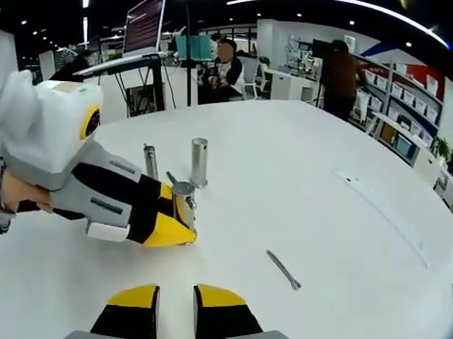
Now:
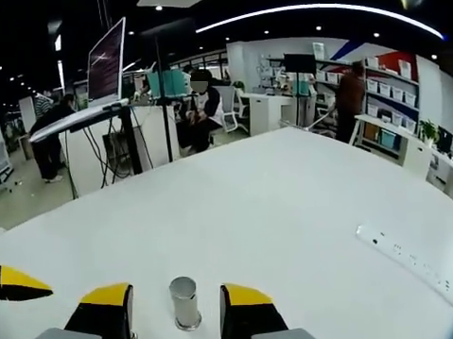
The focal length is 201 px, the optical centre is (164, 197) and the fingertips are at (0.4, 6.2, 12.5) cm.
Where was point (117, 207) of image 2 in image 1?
[141, 132]
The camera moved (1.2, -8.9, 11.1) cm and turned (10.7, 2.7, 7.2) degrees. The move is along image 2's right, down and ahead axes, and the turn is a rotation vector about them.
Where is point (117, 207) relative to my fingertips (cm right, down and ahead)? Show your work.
Same point in image 1: (141, 132)
Lens distortion: too large to triangulate
Depth ≈ 35.9 cm
Right of the camera ≈ -8.6 cm
Down from the camera ≈ 1.7 cm
Offset = (right, down, depth) - fingertips = (-8.6, 1.7, 35.9) - (0.4, 6.2, 12.5) = (-9.0, -4.5, 23.4) cm
Is that point where the fingertips would close? no
